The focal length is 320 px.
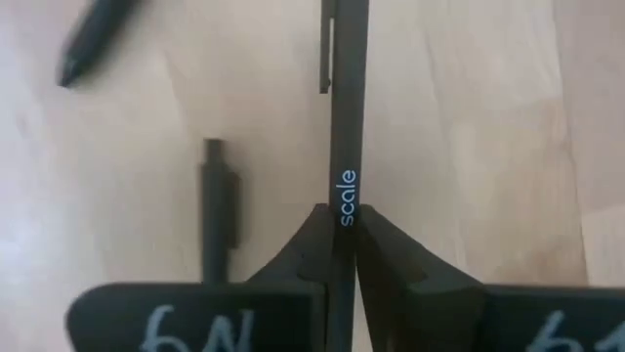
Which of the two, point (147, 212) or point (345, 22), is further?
point (147, 212)

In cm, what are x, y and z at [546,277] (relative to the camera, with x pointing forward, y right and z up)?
(13.3, 10.0, -4.3)

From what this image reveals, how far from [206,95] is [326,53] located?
4.7cm

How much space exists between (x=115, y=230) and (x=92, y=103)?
0.049m

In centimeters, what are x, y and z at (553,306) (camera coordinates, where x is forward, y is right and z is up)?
(3.5, 2.7, -1.4)

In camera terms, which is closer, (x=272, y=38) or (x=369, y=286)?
(x=369, y=286)

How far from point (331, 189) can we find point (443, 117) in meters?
0.058

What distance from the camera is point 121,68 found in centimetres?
11.6

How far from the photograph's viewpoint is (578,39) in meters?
0.120

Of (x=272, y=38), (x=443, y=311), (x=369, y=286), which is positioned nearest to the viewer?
(x=443, y=311)

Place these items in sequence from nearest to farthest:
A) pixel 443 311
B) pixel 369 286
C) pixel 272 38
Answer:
pixel 443 311
pixel 369 286
pixel 272 38

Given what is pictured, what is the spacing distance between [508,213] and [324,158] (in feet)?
0.258

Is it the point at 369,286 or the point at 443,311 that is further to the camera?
the point at 369,286

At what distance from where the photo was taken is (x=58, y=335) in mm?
129

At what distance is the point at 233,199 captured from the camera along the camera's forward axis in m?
0.120

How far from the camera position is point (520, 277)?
0.133m

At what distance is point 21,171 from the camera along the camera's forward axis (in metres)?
0.120

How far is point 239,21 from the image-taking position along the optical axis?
115 mm

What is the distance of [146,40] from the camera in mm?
115

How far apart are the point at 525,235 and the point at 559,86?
0.060 metres

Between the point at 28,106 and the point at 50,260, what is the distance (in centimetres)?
6.0

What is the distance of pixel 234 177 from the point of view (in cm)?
12.1

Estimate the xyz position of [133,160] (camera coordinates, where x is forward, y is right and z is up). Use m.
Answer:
(0.121, -0.068, 0.006)
